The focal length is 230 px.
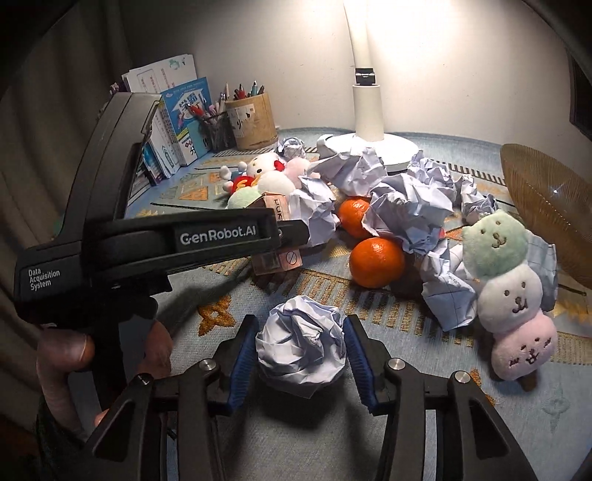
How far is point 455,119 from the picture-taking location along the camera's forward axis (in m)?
0.277

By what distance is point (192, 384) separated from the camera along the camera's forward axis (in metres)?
0.065

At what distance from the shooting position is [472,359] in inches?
4.34

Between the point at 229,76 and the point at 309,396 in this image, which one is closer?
the point at 309,396

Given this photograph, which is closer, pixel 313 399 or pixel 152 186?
pixel 313 399

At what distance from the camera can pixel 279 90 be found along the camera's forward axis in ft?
1.285

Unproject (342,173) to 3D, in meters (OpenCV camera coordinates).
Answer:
(0.037, -0.076, 0.181)

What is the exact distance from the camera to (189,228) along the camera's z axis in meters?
0.069

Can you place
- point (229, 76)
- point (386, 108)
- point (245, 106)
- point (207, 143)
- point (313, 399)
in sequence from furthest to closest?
point (207, 143) → point (229, 76) → point (245, 106) → point (386, 108) → point (313, 399)

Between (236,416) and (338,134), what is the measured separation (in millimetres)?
487

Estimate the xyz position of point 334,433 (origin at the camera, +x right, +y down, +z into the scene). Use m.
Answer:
(0.021, 0.099, 0.104)

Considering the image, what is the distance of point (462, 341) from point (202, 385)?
15.7 centimetres

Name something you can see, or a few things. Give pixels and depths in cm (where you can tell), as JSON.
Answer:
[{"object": "ribbed amber bowl", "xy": [543, 199]}, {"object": "crumpled white paper ball", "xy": [301, 347], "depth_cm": 10.8}, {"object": "three-lobed pastel plush toy", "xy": [510, 292]}]

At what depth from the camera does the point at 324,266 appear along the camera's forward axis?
190 millimetres

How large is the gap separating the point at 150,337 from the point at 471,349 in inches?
7.66

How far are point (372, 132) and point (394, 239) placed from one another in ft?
0.876

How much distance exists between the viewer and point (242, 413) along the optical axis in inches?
4.70

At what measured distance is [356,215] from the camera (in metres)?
0.178
